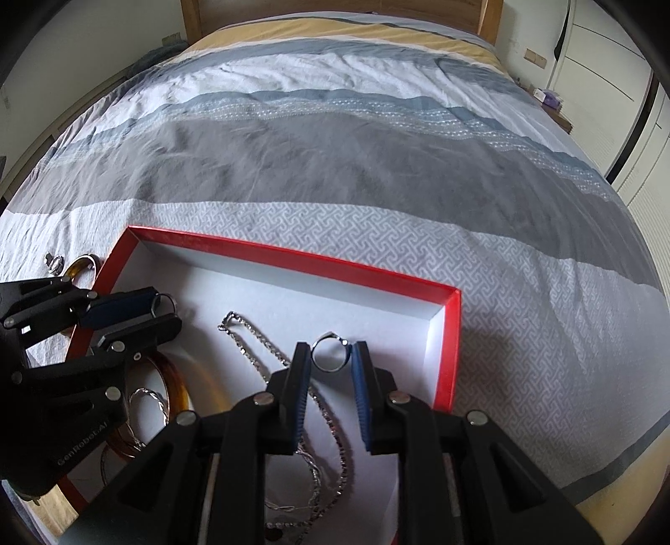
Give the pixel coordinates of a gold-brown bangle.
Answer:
(80, 266)

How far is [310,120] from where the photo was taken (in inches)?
9.58

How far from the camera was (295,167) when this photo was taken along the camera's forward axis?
0.196 meters

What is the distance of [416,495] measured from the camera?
0.040 m

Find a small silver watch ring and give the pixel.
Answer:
(55,262)

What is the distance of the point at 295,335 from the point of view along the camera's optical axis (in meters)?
0.132

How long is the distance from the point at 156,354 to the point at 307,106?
1.009 ft

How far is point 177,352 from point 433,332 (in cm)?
14.3

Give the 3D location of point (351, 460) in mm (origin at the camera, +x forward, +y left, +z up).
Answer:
(101, -10, -86)

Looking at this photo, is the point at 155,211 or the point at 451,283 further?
the point at 155,211

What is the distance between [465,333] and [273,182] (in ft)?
0.561

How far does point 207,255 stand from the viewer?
5.29 inches

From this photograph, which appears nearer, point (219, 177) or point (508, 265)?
point (508, 265)

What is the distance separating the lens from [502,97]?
1.327ft

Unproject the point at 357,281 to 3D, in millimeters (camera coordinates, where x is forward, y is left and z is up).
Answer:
(117, -12, 0)

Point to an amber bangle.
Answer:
(176, 377)

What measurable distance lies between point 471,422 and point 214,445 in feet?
0.263

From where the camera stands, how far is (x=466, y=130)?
0.797 ft

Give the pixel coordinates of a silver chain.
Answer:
(243, 350)

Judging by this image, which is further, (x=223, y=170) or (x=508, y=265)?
(x=223, y=170)

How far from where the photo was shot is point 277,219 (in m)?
0.167
